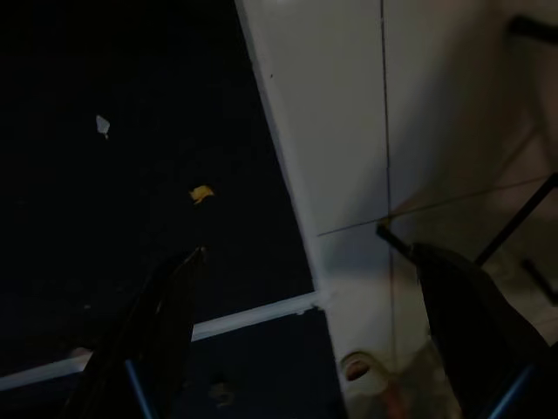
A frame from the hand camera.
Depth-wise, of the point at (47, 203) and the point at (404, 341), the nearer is the point at (47, 203).
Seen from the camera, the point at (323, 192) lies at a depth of sixty-four centimetres.
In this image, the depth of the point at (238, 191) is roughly sixty centimetres.
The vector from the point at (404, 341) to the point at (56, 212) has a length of eighty-five centimetres.
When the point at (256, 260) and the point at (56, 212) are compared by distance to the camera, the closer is the point at (56, 212).
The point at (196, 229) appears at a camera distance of sixty-three centimetres.
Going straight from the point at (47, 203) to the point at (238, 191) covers thirty-one centimetres.
